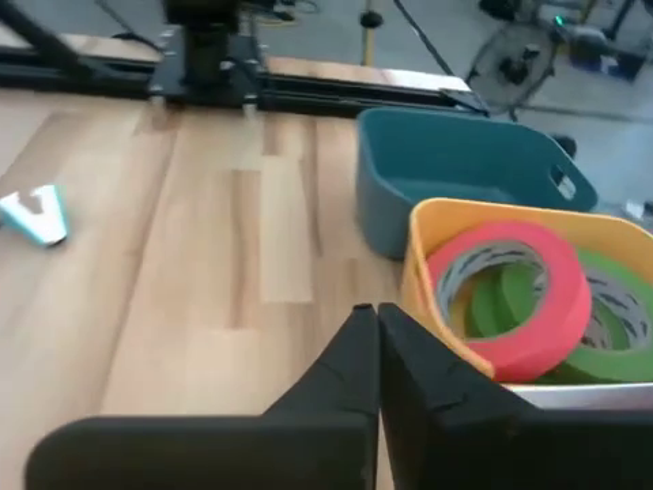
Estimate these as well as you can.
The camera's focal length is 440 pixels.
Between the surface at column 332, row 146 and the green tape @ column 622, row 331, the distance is 0.34 m.
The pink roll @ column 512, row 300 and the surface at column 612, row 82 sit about 3.92 m from each other.
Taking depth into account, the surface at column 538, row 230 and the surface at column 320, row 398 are 0.28 m apart.
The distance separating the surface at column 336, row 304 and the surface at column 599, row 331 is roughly 0.20 m.
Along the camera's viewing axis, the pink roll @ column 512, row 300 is 0.31 m out.
